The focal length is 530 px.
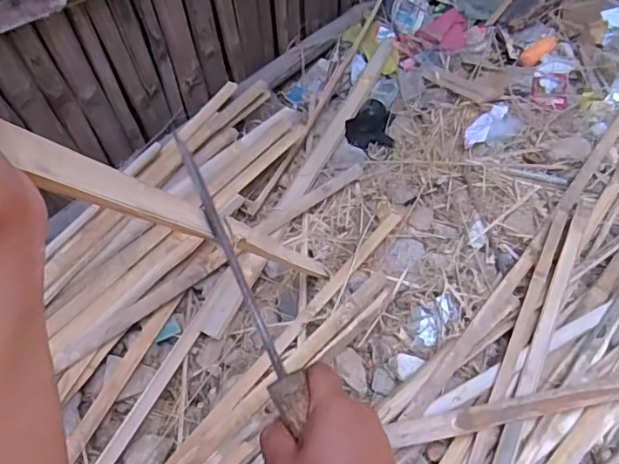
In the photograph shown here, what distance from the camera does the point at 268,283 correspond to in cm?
82.6

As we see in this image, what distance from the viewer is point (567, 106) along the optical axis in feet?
3.47

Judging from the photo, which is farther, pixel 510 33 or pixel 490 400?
pixel 510 33

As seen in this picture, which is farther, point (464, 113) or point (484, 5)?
point (484, 5)

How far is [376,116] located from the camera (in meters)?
1.02

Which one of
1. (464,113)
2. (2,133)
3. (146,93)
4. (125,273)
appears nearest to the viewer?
(2,133)

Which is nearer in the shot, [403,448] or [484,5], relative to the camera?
[403,448]

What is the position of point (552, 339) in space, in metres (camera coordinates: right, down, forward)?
(0.344, 0.153, 0.748)

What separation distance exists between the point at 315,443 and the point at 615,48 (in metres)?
1.19

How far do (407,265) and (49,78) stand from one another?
0.60m

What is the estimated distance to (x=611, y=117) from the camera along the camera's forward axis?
1.03 meters

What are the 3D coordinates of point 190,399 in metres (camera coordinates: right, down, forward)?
(-0.165, 0.231, 0.730)

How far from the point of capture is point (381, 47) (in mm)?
1137

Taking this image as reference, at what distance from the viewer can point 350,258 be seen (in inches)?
32.62

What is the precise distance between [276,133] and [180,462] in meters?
0.55

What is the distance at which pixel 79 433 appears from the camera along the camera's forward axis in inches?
26.37

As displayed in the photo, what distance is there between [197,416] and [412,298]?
359 mm

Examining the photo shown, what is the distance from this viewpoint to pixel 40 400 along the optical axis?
19.9 centimetres

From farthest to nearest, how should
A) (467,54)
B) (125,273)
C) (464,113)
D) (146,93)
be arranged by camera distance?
(467,54)
(464,113)
(146,93)
(125,273)

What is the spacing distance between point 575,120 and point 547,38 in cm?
24.3

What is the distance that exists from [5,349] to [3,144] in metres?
0.09

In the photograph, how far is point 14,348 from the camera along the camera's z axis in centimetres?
18.6

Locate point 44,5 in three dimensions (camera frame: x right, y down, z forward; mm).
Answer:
(-334, -284, 663)
